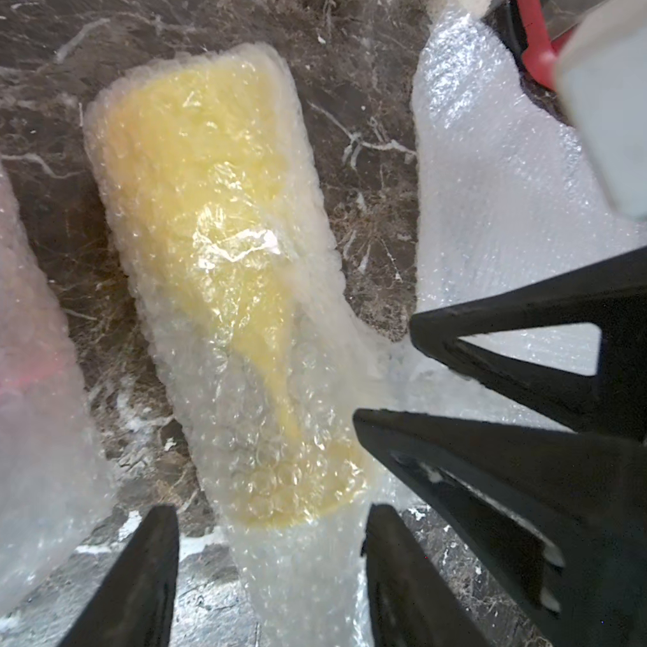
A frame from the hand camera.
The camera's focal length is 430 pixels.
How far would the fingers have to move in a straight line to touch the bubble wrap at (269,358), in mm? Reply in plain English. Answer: The gap between the jaw tips and the bubble wrap at (269,358) is about 77 millimeters.
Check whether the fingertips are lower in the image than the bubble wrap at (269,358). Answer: Yes.
